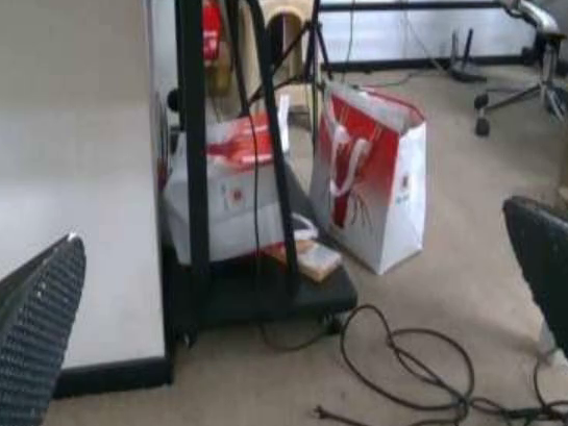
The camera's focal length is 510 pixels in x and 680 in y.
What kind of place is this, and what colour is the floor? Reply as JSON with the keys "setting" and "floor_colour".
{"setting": "indoor room", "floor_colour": "beige"}
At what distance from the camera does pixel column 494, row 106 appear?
2.50m
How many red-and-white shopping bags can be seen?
Two
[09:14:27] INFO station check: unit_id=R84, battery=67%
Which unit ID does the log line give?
The unit ID in the log line is R84.
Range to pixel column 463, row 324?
1.19m
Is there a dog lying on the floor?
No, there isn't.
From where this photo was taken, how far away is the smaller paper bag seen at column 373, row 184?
1.28m
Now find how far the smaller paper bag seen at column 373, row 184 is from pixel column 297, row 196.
0.27m
